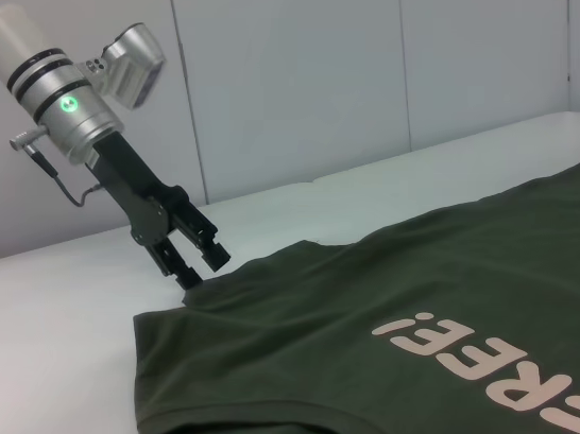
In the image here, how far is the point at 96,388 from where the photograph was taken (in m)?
0.46

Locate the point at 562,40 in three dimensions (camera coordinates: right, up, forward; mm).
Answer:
(524, 340, 1233)

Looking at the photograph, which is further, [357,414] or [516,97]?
[516,97]

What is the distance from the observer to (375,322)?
18.94 inches

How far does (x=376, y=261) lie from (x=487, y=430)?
27.0 centimetres

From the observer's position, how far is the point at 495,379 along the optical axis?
1.277 ft

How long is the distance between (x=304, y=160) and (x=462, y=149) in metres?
0.27

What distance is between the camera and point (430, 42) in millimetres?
1096

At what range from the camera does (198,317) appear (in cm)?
50.3

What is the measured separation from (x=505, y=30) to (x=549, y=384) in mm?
931

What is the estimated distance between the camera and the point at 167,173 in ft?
3.03

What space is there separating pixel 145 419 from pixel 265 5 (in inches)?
27.64

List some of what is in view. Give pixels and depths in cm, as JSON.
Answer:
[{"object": "pale panelled wall", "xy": [384, 56], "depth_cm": 105.7}]

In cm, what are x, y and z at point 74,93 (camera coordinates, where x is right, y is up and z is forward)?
(-16.9, 9.7, 51.1)

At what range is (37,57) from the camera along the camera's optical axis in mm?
507

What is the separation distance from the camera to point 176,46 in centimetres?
89.7

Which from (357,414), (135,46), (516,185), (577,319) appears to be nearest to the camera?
(357,414)

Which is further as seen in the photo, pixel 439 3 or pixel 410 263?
pixel 439 3
